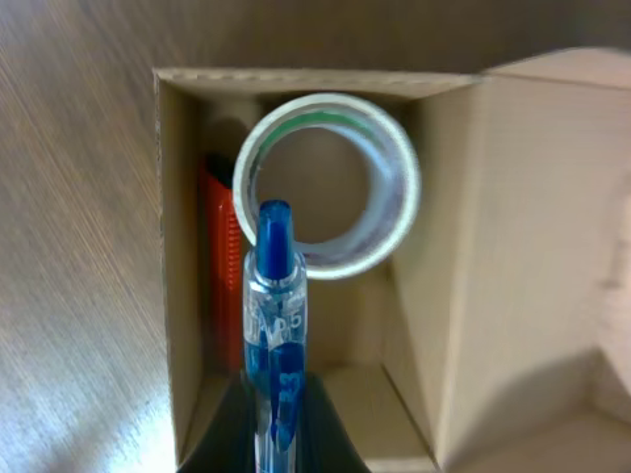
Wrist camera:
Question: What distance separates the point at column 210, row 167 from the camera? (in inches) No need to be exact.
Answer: approx. 10 inches

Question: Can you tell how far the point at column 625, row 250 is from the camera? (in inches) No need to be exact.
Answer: approx. 10 inches

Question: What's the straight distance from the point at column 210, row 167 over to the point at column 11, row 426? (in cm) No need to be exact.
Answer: approx. 25 centimeters

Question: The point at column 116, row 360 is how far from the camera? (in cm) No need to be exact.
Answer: approx. 30 centimeters

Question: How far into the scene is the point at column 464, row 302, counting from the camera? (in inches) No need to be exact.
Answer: approx. 8 inches

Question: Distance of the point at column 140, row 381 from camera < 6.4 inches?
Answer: no

